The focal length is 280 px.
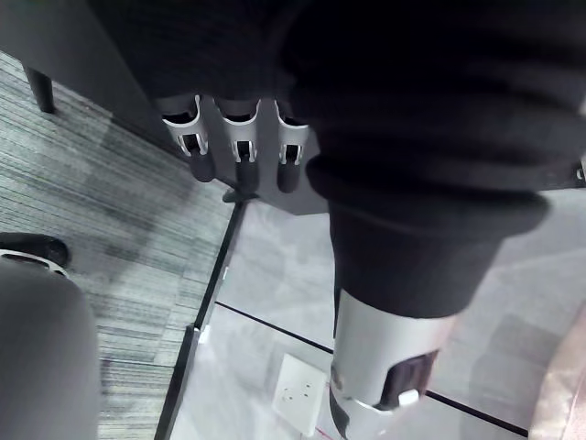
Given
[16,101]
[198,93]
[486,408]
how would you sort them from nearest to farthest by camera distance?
1. [198,93]
2. [486,408]
3. [16,101]

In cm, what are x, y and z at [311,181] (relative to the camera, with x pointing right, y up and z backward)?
(0.2, 1.1, -6.4)

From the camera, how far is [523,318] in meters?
0.258

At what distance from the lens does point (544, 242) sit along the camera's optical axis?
10.54 inches

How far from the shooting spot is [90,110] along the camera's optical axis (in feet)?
1.862

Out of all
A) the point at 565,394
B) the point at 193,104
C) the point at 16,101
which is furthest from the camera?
the point at 16,101

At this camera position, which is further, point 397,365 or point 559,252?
point 559,252

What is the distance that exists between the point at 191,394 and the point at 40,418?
62.4 centimetres

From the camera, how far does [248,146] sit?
149mm

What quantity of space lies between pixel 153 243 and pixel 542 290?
0.695 metres

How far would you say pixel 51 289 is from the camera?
0.155 m

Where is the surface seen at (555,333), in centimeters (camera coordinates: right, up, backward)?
(21.9, -9.1, -24.0)

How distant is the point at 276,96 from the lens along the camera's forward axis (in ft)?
0.203

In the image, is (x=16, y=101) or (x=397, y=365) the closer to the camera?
(x=397, y=365)

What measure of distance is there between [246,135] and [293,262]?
1.369 ft

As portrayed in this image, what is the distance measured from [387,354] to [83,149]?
699 mm

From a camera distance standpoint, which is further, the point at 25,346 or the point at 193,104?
the point at 25,346

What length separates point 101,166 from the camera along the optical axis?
58.1 centimetres

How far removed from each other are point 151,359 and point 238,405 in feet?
0.920

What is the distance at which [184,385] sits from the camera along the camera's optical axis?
675 millimetres

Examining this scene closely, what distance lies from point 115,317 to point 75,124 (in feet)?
1.340

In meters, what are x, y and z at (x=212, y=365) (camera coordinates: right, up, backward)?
(-0.198, -0.306, -0.619)

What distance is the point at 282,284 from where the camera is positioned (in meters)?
0.539
